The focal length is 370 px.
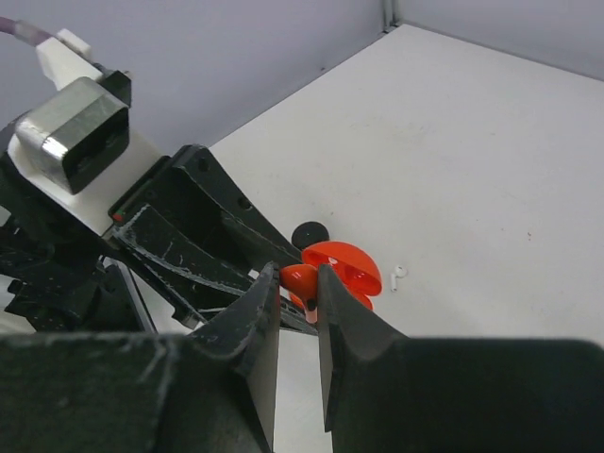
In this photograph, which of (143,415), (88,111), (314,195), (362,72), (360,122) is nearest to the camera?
(143,415)

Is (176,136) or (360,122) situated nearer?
(360,122)

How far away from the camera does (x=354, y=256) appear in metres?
0.195

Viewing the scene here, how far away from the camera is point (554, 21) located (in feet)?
1.826

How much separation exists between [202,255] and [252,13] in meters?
0.615

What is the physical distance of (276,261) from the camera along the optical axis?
22.6 cm

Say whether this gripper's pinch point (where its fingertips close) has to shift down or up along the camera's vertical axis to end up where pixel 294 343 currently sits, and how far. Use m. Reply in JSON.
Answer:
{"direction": "down", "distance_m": 0.108}

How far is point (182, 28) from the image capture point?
0.613 metres

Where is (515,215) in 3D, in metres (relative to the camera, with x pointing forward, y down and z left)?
(0.431, -0.016, -0.251)

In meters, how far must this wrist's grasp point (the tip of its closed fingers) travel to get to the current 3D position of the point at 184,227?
0.099

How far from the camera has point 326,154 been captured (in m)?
0.578

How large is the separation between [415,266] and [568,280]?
0.151 m

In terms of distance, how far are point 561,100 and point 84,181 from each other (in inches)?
24.07

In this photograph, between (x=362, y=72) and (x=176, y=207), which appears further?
(x=362, y=72)

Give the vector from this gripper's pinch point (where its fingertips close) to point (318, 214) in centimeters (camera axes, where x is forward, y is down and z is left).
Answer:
(35.8, -3.8, -2.2)

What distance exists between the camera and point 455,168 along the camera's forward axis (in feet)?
1.629

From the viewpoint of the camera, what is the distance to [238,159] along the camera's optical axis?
0.626 meters

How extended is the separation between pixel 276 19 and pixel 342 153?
12.81 inches

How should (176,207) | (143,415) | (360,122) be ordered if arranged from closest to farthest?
1. (143,415)
2. (176,207)
3. (360,122)

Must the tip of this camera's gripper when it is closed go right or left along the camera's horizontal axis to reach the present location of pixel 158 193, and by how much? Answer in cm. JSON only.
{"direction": "left", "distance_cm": 7.9}

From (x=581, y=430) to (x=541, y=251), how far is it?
438 millimetres

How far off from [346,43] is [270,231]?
28.71 inches

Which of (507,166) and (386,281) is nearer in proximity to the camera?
(386,281)

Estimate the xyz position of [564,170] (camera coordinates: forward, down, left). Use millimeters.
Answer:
(452, -73, -325)

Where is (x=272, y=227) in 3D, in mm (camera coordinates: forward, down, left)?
(222, -1, 19)

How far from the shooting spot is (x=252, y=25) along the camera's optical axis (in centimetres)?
67.4

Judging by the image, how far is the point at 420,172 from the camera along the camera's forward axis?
50.8 cm
